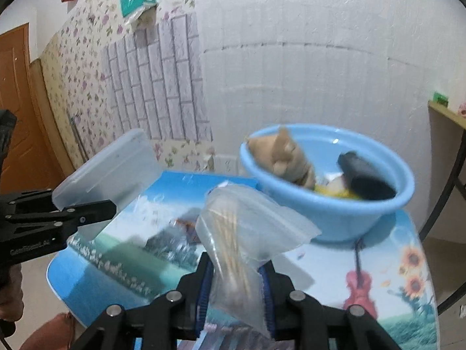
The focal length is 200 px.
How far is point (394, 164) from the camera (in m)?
0.23
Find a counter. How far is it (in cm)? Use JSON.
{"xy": [402, 272], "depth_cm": 18.2}
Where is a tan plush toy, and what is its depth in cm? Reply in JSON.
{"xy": [287, 157], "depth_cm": 18.0}
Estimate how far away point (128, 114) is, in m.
0.91
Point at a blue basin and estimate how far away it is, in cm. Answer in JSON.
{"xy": [343, 220], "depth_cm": 18.4}
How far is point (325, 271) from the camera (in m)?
0.21
